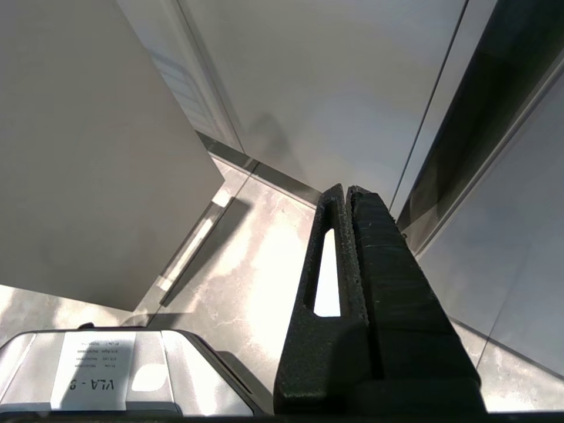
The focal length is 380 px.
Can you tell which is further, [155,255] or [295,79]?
[155,255]

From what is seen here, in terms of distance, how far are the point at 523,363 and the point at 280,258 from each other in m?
0.518

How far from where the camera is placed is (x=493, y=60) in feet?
0.961

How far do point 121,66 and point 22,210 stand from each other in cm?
18.4

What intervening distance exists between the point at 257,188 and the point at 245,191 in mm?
28

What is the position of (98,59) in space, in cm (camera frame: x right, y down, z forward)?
(-18.8, -15.7, 40.6)

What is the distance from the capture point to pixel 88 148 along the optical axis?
1.465 ft

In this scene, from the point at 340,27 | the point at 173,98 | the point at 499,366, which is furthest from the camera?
the point at 499,366

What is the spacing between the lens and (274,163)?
2.445 feet

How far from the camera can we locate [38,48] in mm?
350

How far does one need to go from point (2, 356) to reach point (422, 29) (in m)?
0.638

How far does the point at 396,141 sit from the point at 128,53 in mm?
328

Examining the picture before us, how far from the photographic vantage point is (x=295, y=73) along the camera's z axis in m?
0.449

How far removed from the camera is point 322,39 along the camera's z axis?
0.373 metres

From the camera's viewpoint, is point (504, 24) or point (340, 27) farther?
point (340, 27)

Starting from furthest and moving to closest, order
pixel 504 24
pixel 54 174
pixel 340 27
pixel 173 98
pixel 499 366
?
pixel 499 366, pixel 173 98, pixel 54 174, pixel 340 27, pixel 504 24

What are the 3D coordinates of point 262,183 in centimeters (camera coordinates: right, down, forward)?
(-4.3, -6.4, 87.3)

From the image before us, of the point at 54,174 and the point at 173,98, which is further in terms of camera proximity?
the point at 173,98

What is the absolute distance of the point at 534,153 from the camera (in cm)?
25.9

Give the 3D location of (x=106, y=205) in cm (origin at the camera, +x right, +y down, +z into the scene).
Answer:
(-23.0, -0.8, 51.7)

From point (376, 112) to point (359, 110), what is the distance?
2.3 centimetres

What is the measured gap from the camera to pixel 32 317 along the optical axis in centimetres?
80.4

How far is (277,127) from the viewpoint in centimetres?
59.9
